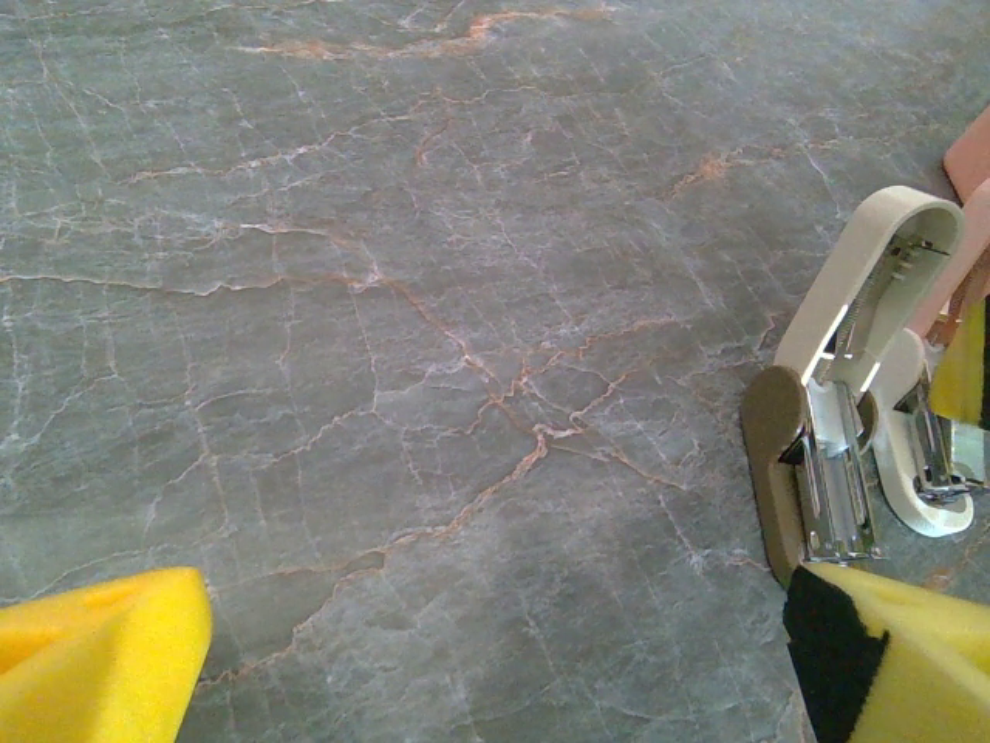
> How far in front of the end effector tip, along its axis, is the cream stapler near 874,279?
The cream stapler near 874,279 is 90 millimetres ahead.
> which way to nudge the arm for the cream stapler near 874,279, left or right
Going by the photo, right.
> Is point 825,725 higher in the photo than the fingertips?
No.
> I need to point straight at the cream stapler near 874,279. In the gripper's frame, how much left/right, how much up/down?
Go 102 millimetres right and 24 millimetres up.
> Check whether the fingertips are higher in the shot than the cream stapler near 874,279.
No.
